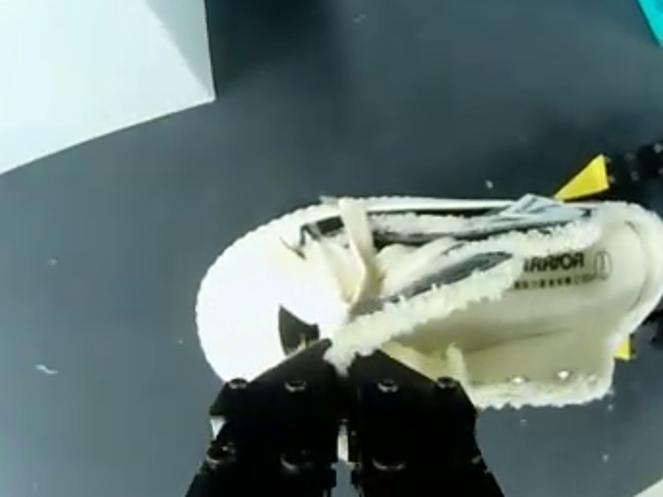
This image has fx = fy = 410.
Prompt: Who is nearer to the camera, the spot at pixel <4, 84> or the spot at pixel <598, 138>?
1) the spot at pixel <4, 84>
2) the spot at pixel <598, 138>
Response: 1

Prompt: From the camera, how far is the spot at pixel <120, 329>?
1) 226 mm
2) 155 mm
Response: 1

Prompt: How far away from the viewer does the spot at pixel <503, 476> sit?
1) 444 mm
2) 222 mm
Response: 2

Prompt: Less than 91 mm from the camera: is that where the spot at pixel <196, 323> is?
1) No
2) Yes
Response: 1

